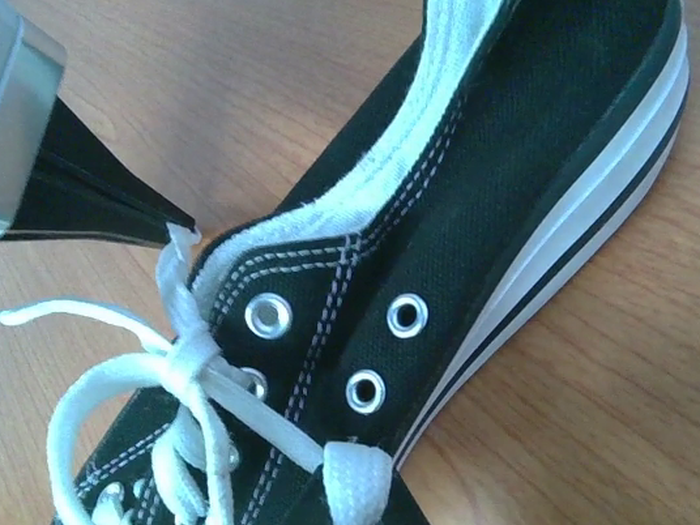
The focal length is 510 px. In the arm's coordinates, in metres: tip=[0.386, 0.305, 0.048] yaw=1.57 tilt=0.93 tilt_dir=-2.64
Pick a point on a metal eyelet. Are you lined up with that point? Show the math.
Metal eyelet: pixel (268, 315)
Going straight down, the gripper lands at: (436, 488)
Error right in the picture ≈ -0.017 m
Error up in the picture ≈ 0.034 m
Picture right, in the arm's axes = (cos(yaw), sin(yaw)) = (cos(1.57), sin(1.57)) = (0.001, 1.000)
Picture up, in the arm's axes = (-sin(yaw), cos(yaw)) = (-1.000, 0.001)
Move = error right × picture right + error up × picture up = -0.017 × (0.001, 1.000) + 0.034 × (-1.000, 0.001) = (-0.034, -0.017) m
New position = tip + move = (0.386, 0.305) + (-0.034, -0.017) = (0.352, 0.288) m
Distance to move = √((-0.034)² + (-0.017)²) = 0.038 m
Lined up (within 0.02 m)? 0.038 ≥ 0.02, so no
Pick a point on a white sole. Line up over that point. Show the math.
White sole: pixel (600, 187)
Going straight down, the gripper lands at: (436, 488)
Error right in the picture ≈ 0.048 m
Error up in the picture ≈ 0.056 m
Picture right, in the arm's axes = (cos(yaw), sin(yaw)) = (cos(1.57), sin(1.57)) = (0.001, 1.000)
Picture up, in the arm's axes = (-sin(yaw), cos(yaw)) = (-1.000, 0.001)
Move = error right × picture right + error up × picture up = 0.048 × (0.001, 1.000) + 0.056 × (-1.000, 0.001) = (-0.056, 0.048) m
New position = tip + move = (0.386, 0.305) + (-0.056, 0.048) = (0.330, 0.353) m
Distance to move = √((-0.056)² + 0.048²) = 0.074 m
Already lined up (within 0.02 m)? 0.074 ≥ 0.02, so no
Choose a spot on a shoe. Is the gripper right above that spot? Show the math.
Shoe: pixel (519, 131)
Going straight down, the gripper lands at: (436, 488)
Error right in the picture ≈ 0.037 m
Error up in the picture ≈ 0.064 m
Picture right, in the arm's axes = (cos(yaw), sin(yaw)) = (cos(1.57), sin(1.57)) = (0.001, 1.000)
Picture up, in the arm's axes = (-sin(yaw), cos(yaw)) = (-1.000, 0.001)
Move = error right × picture right + error up × picture up = 0.037 × (0.001, 1.000) + 0.064 × (-1.000, 0.001) = (-0.064, 0.037) m
New position = tip + move = (0.386, 0.305) + (-0.064, 0.037) = (0.322, 0.342) m
Distance to move = √((-0.064)² + 0.037²) = 0.074 m
Lined up (within 0.02 m)? 0.074 ≥ 0.02, so no
